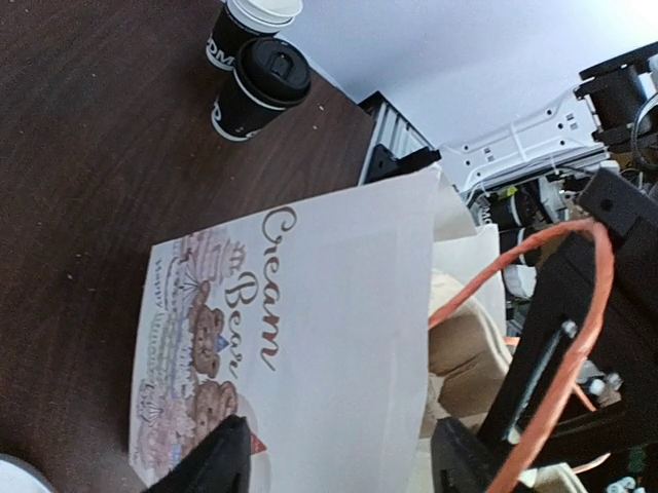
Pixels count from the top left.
Q1. Which is farther away in this picture, the spot at pixel (134,76) or the spot at pixel (581,97)? Answer in a sentence.
A1. The spot at pixel (134,76) is more distant.

Q2. Given the spot at pixel (291,127) and the spot at pixel (471,391), return the one closer to the camera. Tell me briefly.
A2. Should be the spot at pixel (471,391).

Q3. The spot at pixel (627,144) is it farther from camera than the spot at pixel (513,145)?
A3. nope

Q4. Can you tell how far the spot at pixel (448,153) is from the camera? Tell me briefly.
A4. About 390 mm from the camera.

Q5. What is the true 3D distance from the spot at pixel (513,145) to the spot at pixel (448,153)? Tell me briefly.
A5. Best guess: 83 mm.

